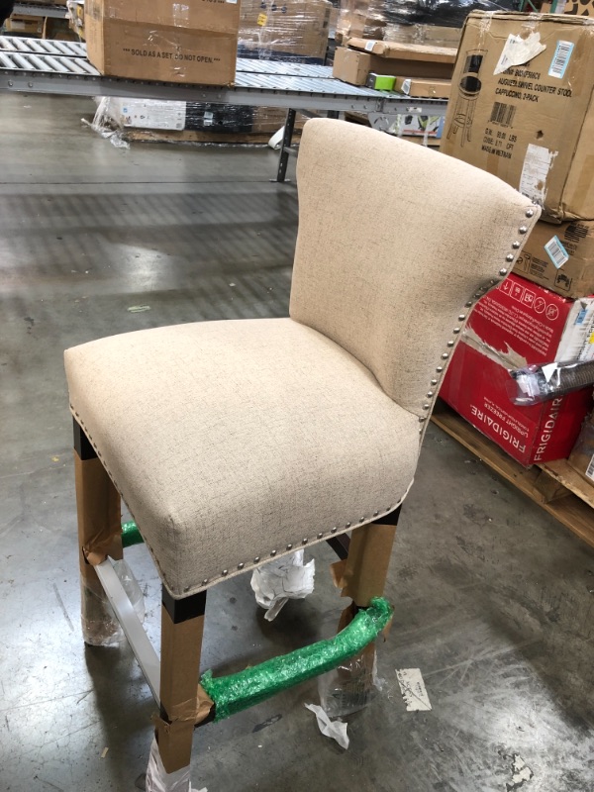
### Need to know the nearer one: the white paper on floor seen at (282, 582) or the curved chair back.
That would be the curved chair back.

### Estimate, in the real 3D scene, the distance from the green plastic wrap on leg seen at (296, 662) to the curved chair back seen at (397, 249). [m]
I get 0.69 m.

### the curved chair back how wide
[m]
0.46 m, roughly.

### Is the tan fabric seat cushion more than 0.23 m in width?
yes

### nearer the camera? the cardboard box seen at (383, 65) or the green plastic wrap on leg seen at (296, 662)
It's the green plastic wrap on leg.

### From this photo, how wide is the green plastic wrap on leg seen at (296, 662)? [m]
My estimate is 0.05 m.

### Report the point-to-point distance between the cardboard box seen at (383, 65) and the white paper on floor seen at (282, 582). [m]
approx 2.57 m

